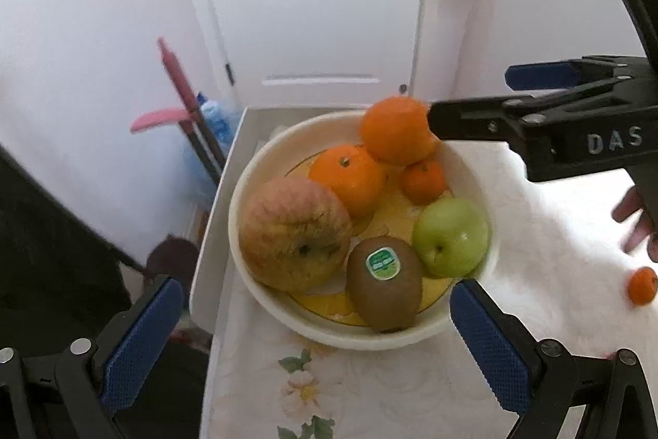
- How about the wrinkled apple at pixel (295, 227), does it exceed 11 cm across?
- No
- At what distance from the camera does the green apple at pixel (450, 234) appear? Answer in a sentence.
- It's 18.3 cm away.
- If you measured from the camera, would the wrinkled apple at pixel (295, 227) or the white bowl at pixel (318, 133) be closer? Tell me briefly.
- The wrinkled apple.
